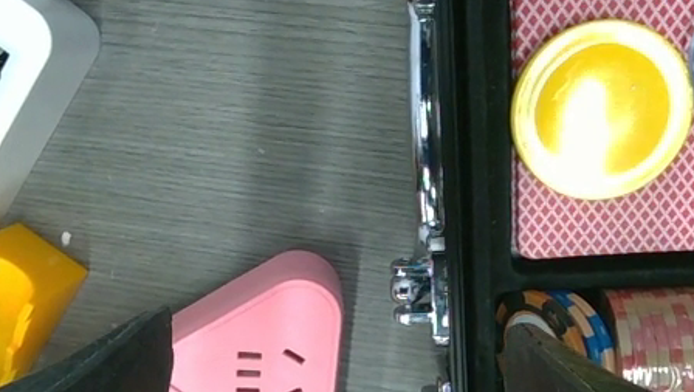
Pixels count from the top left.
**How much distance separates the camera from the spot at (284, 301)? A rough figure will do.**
Approximately 8 inches.

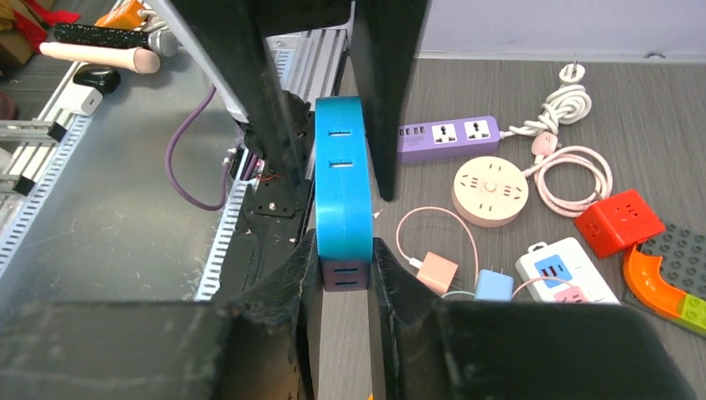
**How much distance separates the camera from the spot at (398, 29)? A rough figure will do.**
Approximately 4 inches.

